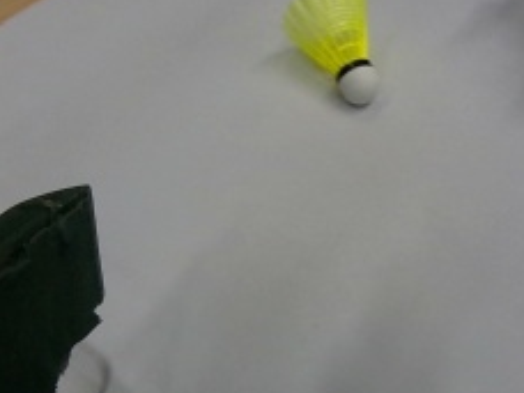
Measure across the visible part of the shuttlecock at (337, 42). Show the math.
Real span ~ 5.0 cm
Edges: (297, 48), (368, 38)
Span in the image = sqrt((368 - 297)**2 + (48 - 38)**2) = 72 px
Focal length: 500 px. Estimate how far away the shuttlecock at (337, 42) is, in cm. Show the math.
Depth = focal length * real span / span in the image = 500 * 5.0 / 72 = 34.7 cm
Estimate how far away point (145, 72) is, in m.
0.365
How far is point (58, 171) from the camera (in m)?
0.308
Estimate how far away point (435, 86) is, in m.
0.354
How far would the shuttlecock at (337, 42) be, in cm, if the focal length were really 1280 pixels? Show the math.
Depth = focal length * real span / span in the image = 1280 * 5.0 / 72 = 88.9 cm
